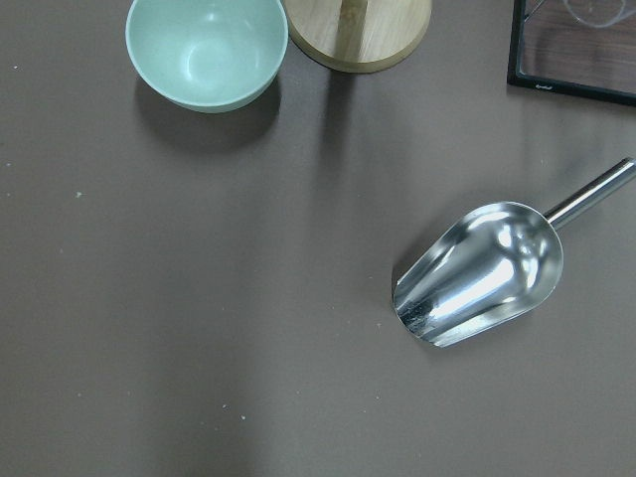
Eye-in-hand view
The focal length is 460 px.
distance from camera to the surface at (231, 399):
39.8 cm.
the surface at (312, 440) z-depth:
39.8 cm.
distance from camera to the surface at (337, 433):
40.0 cm.
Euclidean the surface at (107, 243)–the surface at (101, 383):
12.0 cm.
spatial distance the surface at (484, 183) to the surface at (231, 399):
30.6 cm.
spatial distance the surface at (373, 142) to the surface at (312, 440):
27.6 cm.
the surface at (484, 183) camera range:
44.0 cm.
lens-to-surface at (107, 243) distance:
41.0 cm.
